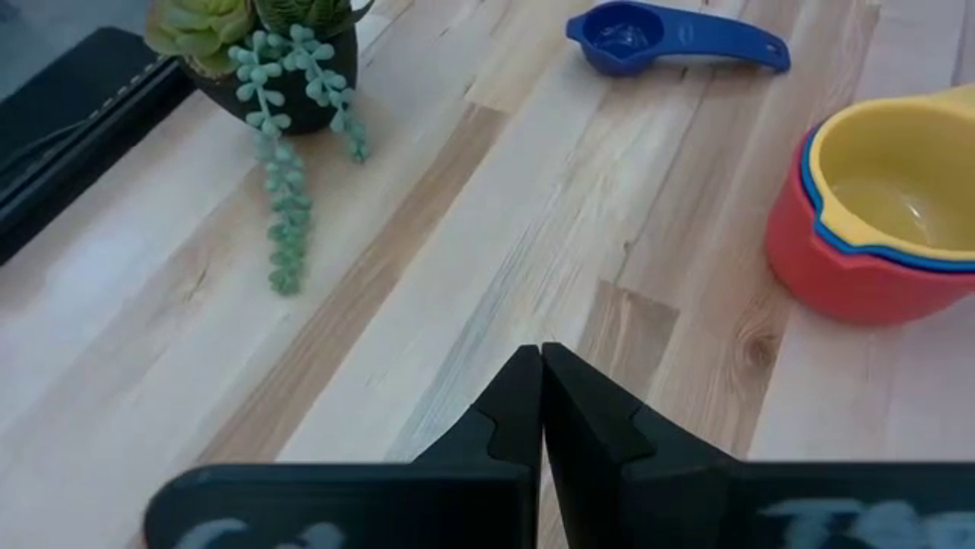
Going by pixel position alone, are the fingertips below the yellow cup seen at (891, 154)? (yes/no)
Yes
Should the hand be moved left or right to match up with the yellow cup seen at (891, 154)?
right
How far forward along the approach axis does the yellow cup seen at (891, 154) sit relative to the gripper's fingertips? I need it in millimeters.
124
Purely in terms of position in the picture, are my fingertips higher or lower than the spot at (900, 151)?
Lower
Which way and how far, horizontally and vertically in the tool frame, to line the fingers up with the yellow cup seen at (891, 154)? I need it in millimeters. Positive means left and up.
(-165, 34)
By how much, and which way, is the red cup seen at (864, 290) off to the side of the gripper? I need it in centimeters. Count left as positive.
-13.0
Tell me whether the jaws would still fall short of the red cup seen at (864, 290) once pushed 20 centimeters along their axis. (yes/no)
No
